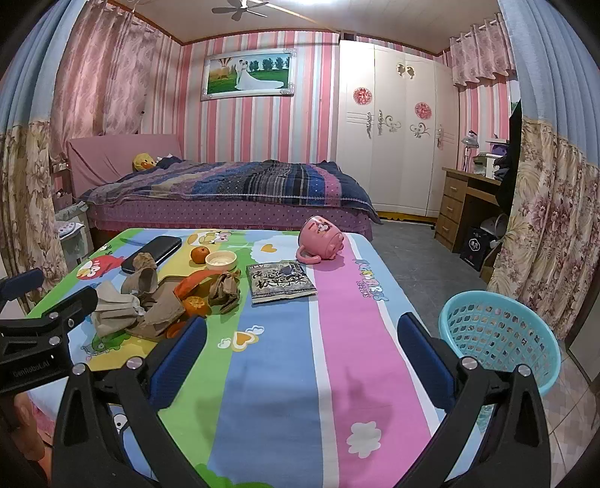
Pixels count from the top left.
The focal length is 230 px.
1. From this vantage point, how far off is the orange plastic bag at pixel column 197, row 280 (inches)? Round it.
Roughly 12in.
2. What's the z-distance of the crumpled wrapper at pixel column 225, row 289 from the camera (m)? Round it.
Roughly 0.30m.
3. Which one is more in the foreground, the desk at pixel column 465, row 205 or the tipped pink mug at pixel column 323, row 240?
Looks like the tipped pink mug.
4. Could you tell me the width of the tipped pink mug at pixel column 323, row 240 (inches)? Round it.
Maybe 3in.
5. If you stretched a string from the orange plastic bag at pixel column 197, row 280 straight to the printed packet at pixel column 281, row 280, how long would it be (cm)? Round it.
Just about 13cm.
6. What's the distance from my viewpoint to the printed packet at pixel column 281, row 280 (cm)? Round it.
I'd say 36cm.
